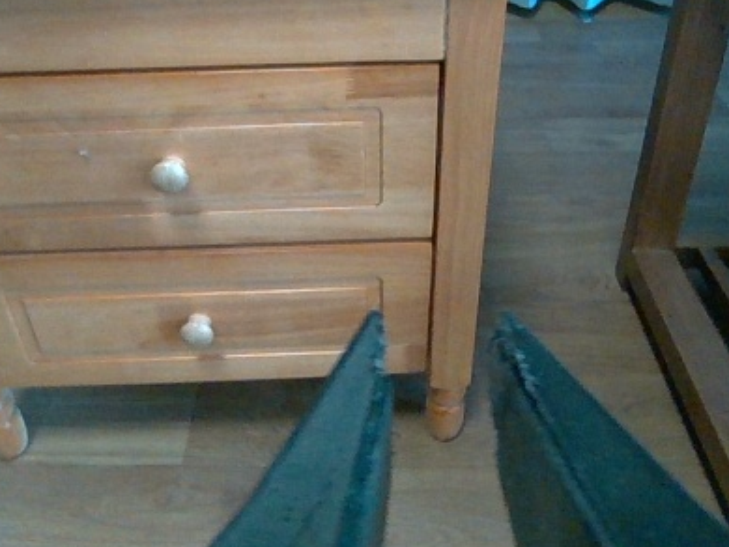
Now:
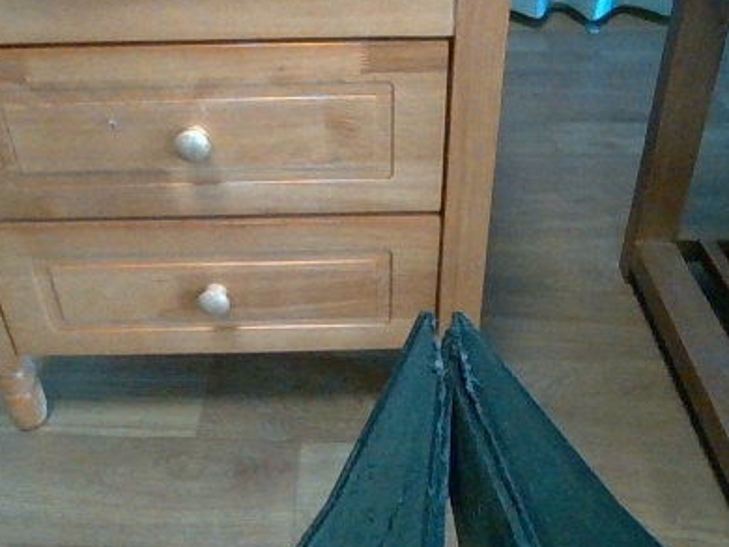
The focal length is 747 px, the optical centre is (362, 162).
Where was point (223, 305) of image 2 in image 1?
[207, 335]
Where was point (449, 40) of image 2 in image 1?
[440, 63]
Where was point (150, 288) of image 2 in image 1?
[130, 319]
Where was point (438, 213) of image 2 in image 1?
[429, 239]
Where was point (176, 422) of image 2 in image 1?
[162, 449]
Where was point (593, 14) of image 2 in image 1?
[586, 3]
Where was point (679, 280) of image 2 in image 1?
[678, 291]
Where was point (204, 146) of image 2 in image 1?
[182, 176]
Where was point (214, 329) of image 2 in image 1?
[198, 358]
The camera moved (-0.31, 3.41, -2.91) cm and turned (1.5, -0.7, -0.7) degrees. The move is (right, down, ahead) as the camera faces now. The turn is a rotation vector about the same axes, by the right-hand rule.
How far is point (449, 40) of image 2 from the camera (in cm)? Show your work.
Match in image 1: (440, 63)
Lens distortion: small
With the camera's turn undone = (440, 63) rotated by (-1.5, 0.7, 0.7) degrees = (450, 84)
Shift in y = 84 − 40 = 44 px
Pixels from centre = 84 − 162 = -78 px
Depth = (focal length × move down − pixels from centre × move ahead) / shift = (747 × 3.41 − (-78) × (-2.91)) / 44 = (2547.27 − 226.98) / 44 = 2320.29 / 44 = 52.7 cm
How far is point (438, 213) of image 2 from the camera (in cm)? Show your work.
Match in image 1: (429, 239)
Lens distortion: small
With the camera's turn undone = (429, 239) rotated by (-1.5, 0.7, 0.7) degrees = (437, 260)
Shift in y = 260 − 213 = 47 px
Pixels from centre = 260 − 162 = 98 px
Depth = (focal length × move down − pixels from centre × move ahead) / shift = (747 × 3.41 − 98 × (-2.91)) / 47 = (2547.27 − (-285.18)) / 47 = 2832.45 / 47 = 60.3 cm
